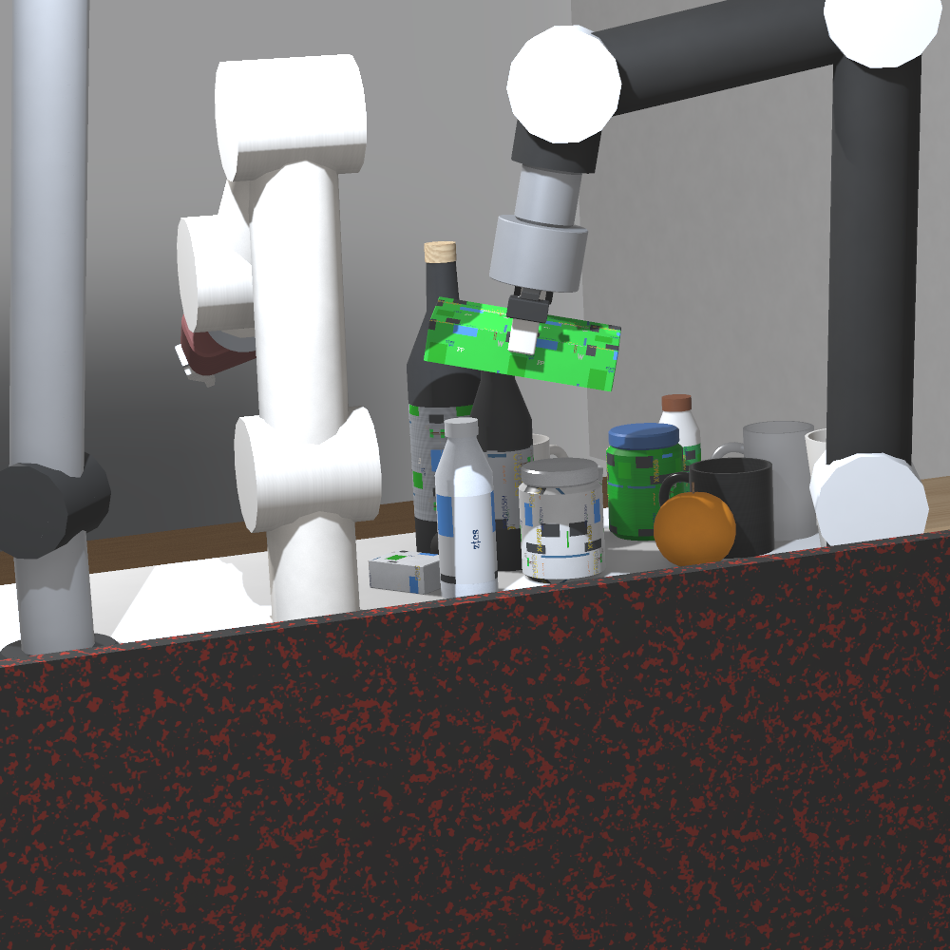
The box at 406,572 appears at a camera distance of 239 centimeters.
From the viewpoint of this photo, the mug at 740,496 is 245 centimeters away.
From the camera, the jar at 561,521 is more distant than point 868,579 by 43 centimeters.
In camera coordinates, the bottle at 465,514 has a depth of 234 centimeters.
